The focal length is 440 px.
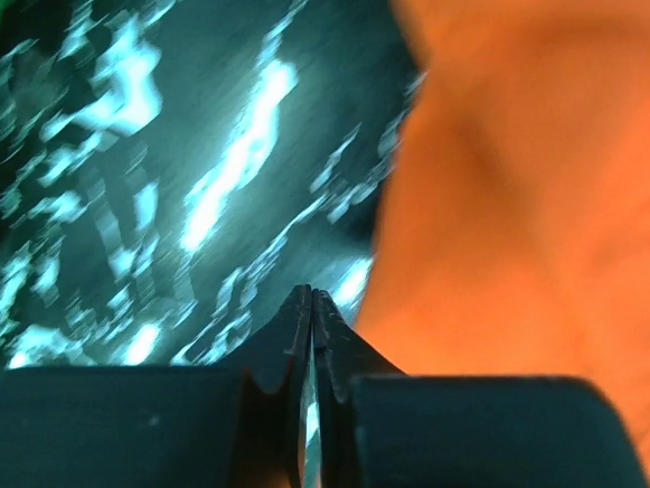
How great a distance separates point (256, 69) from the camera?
0.157 m

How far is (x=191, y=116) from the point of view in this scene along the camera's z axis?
16.6 centimetres

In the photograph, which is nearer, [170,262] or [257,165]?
[257,165]

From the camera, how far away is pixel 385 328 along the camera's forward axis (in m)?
0.180

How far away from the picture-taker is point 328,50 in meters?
0.152

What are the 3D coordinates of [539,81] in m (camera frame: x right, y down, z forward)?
(0.068, -0.052, 0.139)

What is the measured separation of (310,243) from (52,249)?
0.121 metres

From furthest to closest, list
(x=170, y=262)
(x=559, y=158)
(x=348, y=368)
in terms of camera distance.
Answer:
(x=170, y=262) > (x=559, y=158) > (x=348, y=368)

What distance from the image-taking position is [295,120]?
162 mm

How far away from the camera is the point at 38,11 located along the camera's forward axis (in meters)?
0.159

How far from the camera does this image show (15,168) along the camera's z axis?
0.184m

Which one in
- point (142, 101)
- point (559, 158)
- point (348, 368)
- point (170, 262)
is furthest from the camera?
point (170, 262)

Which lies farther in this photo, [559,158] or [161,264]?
[161,264]

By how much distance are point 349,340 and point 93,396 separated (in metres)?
0.069

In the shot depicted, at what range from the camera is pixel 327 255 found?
0.181m

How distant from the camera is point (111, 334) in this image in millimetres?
210

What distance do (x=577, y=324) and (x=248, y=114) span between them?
0.480 feet

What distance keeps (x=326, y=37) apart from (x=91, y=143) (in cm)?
10.4

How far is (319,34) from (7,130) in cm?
13.6

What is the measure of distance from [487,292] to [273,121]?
104 millimetres

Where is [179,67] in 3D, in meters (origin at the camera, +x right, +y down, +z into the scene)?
(-0.054, -0.065, 0.160)

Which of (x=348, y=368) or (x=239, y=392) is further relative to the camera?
(x=348, y=368)

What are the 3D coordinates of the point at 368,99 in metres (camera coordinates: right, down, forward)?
(0.016, -0.052, 0.156)
